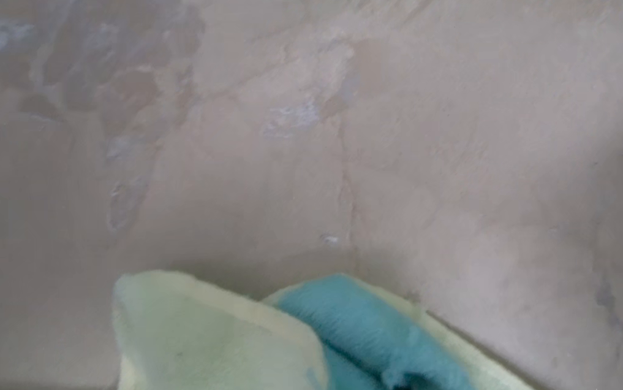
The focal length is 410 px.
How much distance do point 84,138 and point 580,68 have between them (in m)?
0.20

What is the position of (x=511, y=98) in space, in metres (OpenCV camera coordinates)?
(0.075, -0.034, 0.154)

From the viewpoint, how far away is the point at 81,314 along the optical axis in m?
0.17

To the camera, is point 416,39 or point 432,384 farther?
point 416,39

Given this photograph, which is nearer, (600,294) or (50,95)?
(600,294)

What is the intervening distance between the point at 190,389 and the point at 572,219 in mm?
145

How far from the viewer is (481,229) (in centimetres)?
15.4

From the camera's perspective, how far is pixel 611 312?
0.15 meters

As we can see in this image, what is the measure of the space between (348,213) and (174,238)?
72 mm

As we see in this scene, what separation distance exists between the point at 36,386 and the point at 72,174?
0.09 m

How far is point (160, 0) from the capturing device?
0.567 feet

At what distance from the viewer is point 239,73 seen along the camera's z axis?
16.8cm

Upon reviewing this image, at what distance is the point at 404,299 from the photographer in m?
0.16

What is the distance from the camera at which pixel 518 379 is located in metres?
0.15

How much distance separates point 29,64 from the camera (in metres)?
0.18

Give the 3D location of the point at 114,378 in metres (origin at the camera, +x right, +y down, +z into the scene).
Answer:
(-0.082, 0.072, 0.172)

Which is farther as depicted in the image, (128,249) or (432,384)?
(128,249)
